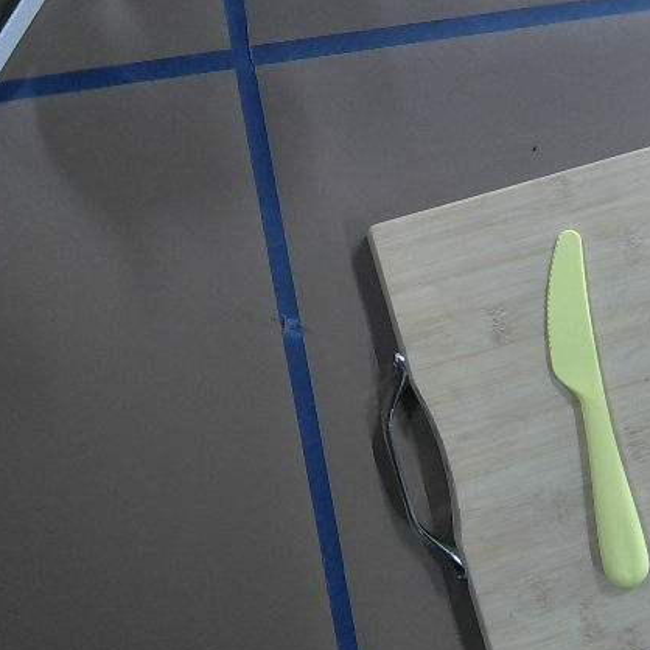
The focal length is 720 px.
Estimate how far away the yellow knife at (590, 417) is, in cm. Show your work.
Physical size: about 16.8 cm
Edges: (555, 250), (626, 586)
Apparent size = sqrt((626 - 555)^2 + (586 - 250)^2) = 343 px
Distance = focal length * physical size / apparent size = 720 * 16.8 / 343 = 35.3 cm
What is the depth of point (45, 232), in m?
0.347
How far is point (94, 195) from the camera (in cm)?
35.0
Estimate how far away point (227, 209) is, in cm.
35.6
